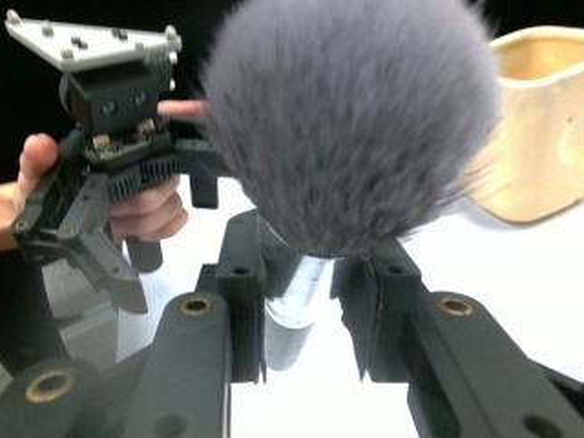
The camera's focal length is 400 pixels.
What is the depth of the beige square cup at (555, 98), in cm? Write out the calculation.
Real span ≈ 13.2 cm
Edges: (535, 220), (567, 27)
Apparent span = √((567 − 535)² + (220 − 27)²) = 196 px
Depth = focal length × real span ÷ apparent span = 400 × 13.2 ÷ 196 = 26.9 cm
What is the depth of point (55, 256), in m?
0.18
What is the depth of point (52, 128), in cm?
66.2
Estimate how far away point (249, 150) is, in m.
0.06
